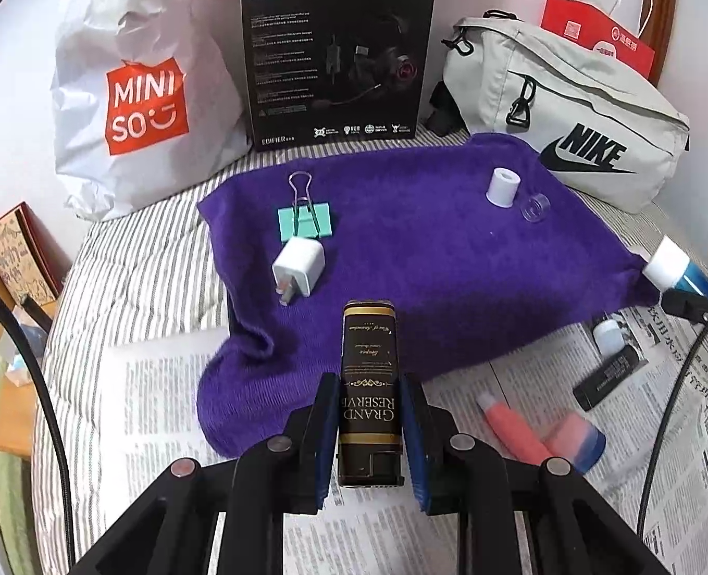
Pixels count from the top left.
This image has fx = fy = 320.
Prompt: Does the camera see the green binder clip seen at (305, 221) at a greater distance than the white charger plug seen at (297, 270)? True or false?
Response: True.

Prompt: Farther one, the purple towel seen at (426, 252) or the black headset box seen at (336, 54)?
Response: The black headset box lies farther out.

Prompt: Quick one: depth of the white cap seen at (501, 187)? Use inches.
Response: It's 11 in away.

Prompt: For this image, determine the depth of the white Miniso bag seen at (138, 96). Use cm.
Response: Maybe 20 cm.

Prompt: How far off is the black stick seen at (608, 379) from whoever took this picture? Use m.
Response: About 0.17 m.

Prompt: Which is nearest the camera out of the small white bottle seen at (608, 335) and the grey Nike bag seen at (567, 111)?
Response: The small white bottle is nearer.

